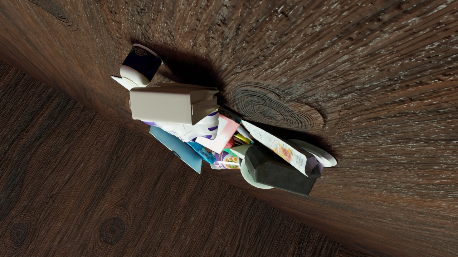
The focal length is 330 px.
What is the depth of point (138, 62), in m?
0.78
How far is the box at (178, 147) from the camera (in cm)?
109.9
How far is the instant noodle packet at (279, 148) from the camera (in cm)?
93.7
